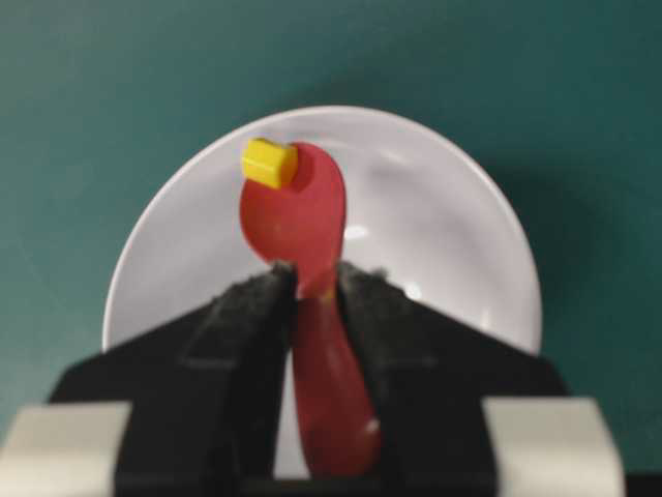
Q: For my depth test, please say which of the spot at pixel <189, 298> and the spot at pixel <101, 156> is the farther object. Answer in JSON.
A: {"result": "spot at pixel <101, 156>"}
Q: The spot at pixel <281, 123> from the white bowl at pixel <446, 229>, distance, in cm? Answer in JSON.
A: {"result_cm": 7.6}
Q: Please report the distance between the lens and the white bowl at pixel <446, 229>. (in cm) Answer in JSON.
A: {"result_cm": 26.1}
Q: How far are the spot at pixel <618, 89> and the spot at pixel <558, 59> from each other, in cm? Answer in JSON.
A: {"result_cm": 2.9}
